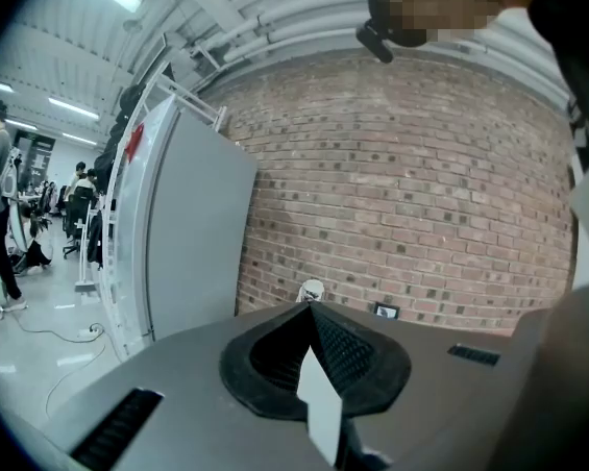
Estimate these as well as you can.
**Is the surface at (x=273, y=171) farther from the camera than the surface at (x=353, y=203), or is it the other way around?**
The surface at (x=273, y=171)

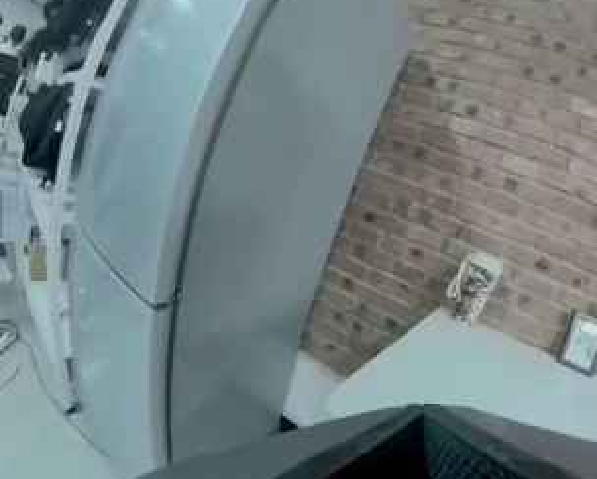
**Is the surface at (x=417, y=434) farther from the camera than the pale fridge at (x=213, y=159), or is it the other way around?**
The pale fridge at (x=213, y=159)

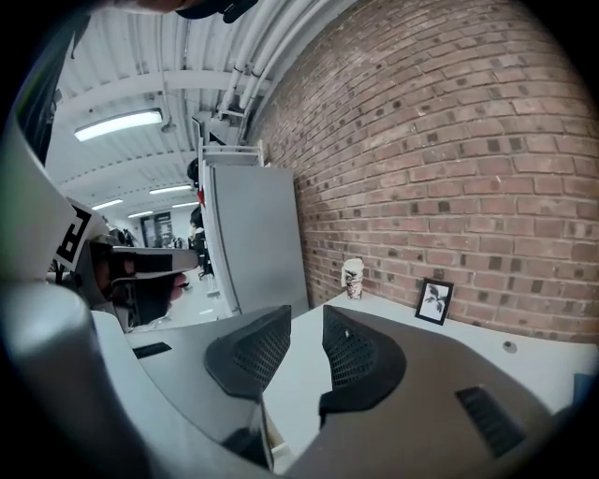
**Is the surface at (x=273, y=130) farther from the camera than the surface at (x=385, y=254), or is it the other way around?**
The surface at (x=273, y=130)

